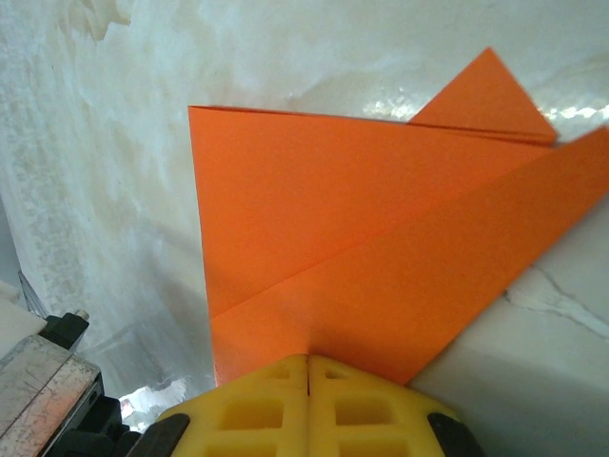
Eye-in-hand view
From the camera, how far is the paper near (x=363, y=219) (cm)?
6.9
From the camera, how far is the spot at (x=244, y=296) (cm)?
10.5
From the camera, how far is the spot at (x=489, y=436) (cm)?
6.3
